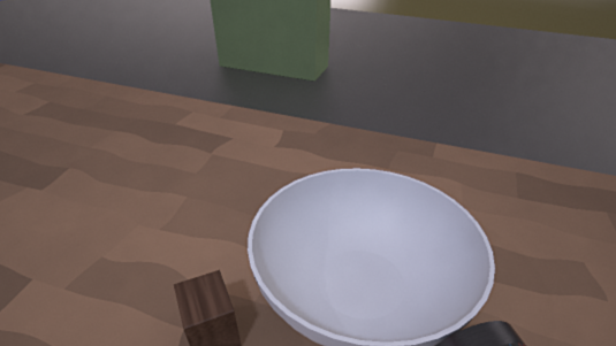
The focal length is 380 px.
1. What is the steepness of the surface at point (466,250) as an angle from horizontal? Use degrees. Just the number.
67
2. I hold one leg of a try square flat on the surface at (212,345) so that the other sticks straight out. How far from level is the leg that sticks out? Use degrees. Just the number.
0
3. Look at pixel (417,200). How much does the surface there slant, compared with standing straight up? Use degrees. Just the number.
21
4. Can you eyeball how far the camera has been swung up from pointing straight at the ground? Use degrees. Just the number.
55
